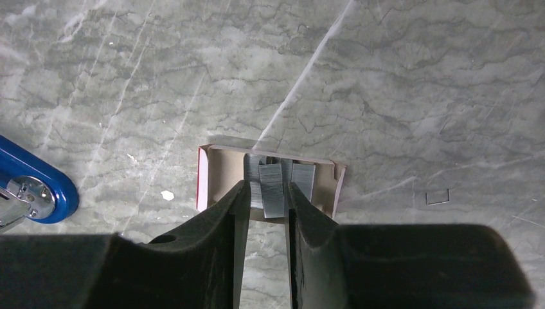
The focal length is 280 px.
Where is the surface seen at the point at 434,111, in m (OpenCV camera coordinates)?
(0.081, -0.022, 0.143)

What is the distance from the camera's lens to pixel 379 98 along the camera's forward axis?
14.3 cm

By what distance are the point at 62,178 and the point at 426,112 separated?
0.689 ft

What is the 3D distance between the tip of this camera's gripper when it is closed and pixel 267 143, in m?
0.03

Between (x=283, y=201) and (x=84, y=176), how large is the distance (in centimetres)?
12.1

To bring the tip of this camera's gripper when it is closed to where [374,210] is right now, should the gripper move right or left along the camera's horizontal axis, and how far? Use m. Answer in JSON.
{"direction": "right", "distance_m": 0.063}

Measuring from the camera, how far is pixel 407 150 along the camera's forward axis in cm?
15.1

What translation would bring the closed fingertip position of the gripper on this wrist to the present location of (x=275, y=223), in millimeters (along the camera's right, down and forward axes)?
(4, 24, 21)

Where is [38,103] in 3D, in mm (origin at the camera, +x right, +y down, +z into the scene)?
(-133, -28, 154)

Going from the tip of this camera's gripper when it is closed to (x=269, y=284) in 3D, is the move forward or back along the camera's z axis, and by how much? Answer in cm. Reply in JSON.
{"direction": "forward", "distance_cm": 3.7}

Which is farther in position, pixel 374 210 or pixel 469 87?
pixel 374 210

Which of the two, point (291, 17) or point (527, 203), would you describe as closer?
point (291, 17)

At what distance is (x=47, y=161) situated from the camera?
16.5 cm

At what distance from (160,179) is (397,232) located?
156 millimetres

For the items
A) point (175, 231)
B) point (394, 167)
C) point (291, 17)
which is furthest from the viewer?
point (394, 167)

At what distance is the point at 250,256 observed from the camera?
18.0 centimetres

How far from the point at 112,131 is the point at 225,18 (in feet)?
0.29

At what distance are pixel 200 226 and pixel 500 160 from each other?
0.16 meters

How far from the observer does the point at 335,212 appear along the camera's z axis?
16.2 centimetres

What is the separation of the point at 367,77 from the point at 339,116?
2.4 centimetres

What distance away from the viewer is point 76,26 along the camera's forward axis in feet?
0.46

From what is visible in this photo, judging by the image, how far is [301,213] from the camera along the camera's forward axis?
96 mm

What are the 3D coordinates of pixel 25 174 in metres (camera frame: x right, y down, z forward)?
(-0.146, 0.012, 0.160)

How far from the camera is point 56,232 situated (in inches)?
7.16

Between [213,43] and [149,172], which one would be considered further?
[149,172]

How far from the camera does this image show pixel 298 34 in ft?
0.44

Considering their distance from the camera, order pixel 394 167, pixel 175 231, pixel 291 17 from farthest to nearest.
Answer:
pixel 394 167 > pixel 291 17 > pixel 175 231
